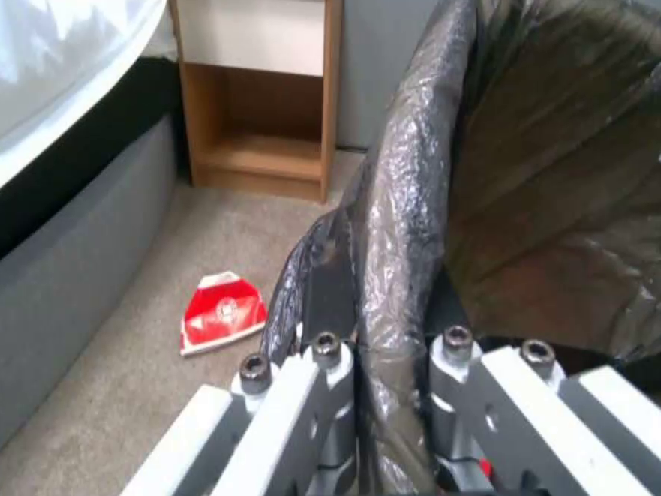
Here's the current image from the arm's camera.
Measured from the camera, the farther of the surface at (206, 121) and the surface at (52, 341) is the surface at (206, 121).
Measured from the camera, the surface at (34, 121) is 45.5cm away.
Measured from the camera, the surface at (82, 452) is 52.9cm away.
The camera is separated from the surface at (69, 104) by 49.8cm.
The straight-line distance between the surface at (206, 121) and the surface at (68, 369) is 65.7cm.
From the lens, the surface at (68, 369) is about 59.3cm away.
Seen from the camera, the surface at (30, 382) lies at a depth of 52.0cm.
